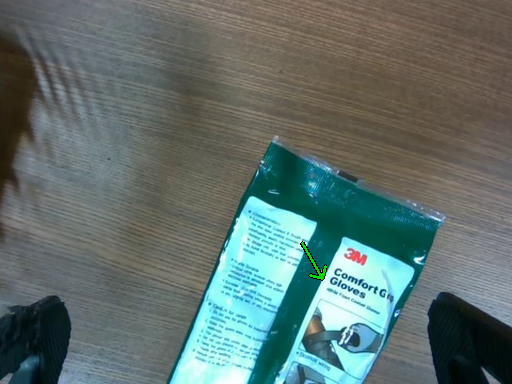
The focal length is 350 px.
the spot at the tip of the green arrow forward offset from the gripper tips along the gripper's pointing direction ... 119 millimetres.
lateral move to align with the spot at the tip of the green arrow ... 51 millimetres to the right.
